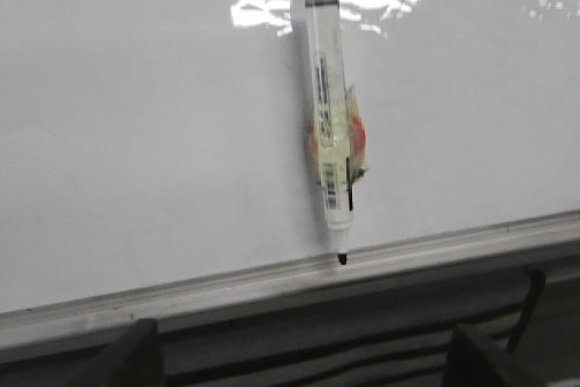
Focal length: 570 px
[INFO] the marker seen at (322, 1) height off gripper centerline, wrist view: 6.6 centimeters up
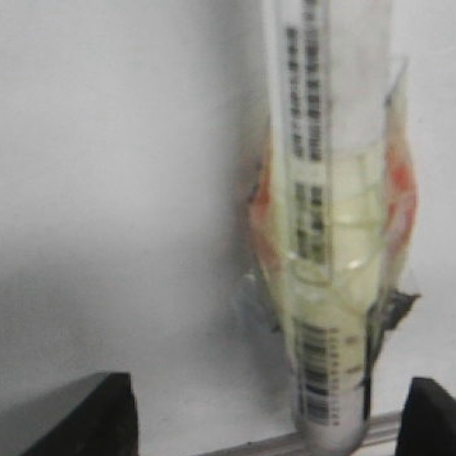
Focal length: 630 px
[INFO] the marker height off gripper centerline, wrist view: 4.6 centimeters up
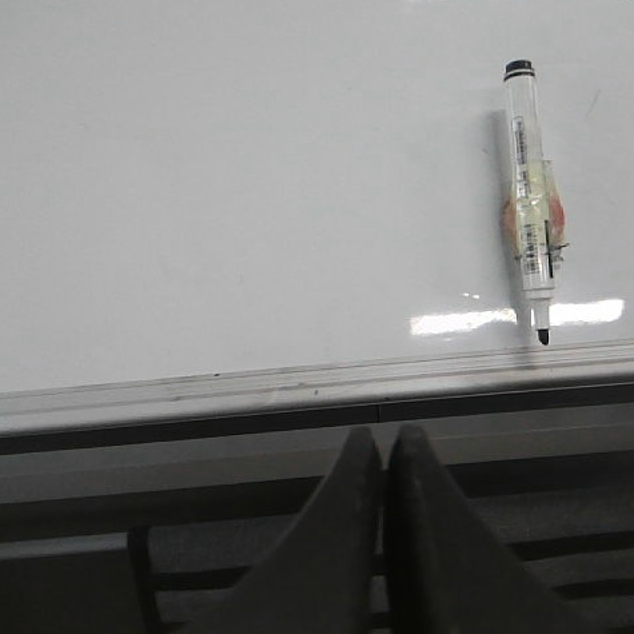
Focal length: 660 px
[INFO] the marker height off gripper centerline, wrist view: 0.6 centimeters up
